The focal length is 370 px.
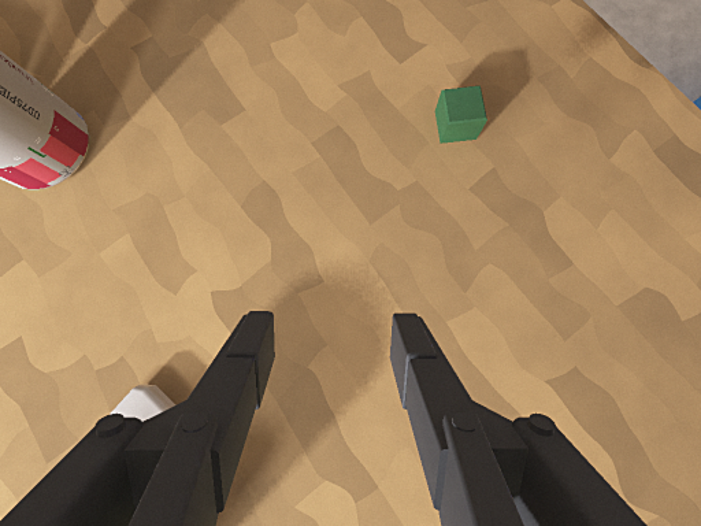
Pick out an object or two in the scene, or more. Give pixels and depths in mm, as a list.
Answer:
- cube [460, 114]: 229 mm

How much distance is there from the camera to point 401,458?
212 mm

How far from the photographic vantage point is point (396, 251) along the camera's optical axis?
23.8cm

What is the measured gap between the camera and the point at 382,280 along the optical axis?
9.22 inches

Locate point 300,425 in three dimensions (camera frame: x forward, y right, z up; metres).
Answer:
(0.218, -0.030, -0.096)

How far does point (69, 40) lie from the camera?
0.920 ft

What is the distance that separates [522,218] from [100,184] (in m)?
0.287

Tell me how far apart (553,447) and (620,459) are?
20.1 centimetres

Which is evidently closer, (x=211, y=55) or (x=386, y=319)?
(x=386, y=319)

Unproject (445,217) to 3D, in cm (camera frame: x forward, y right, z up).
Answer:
(24.1, 6.3, 3.0)

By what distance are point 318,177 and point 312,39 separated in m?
0.111

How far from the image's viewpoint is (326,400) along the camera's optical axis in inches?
8.67

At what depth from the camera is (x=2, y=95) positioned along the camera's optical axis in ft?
0.641

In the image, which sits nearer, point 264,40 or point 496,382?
point 496,382

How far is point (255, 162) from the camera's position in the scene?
0.834 ft

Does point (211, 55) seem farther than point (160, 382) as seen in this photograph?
Yes

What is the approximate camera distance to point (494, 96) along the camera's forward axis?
258mm

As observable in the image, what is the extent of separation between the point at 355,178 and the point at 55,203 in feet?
0.679
